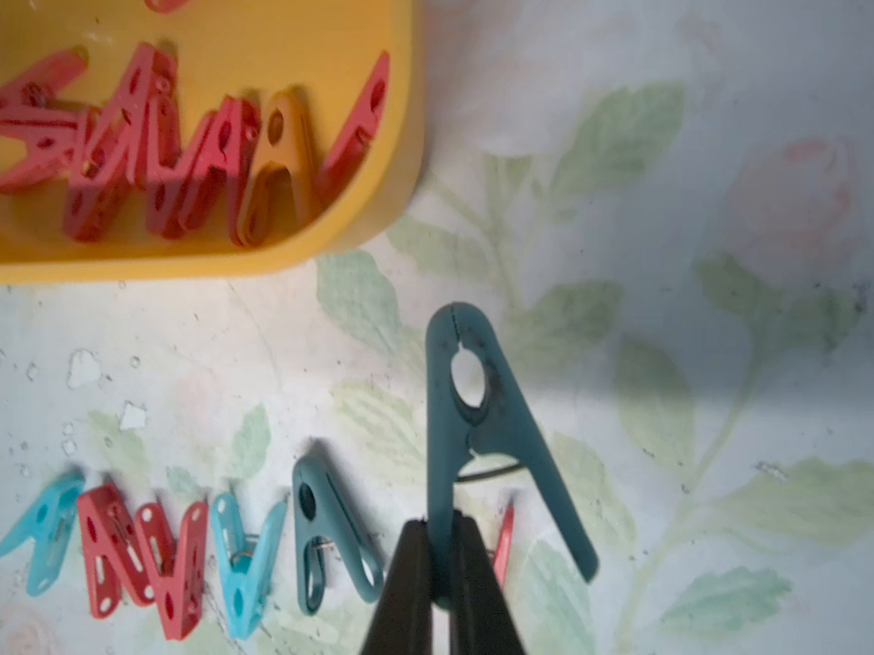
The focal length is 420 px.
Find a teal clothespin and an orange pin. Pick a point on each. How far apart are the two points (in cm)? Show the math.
Teal clothespin: pixel (327, 519), depth ~ 16.7 cm
Orange pin: pixel (282, 152), depth ~ 16.8 cm
Difference in the image plane ~ 13.8 cm
Depth difference = 16.8 - 16.7 = 0.1 cm
Distance = sqrt(difference in the image plane**2 + depth difference**2) = sqrt(13.8**2 + 0.1**2) = 13.8 cm
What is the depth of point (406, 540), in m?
0.086
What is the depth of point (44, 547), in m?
0.202
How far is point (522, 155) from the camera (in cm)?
16.5
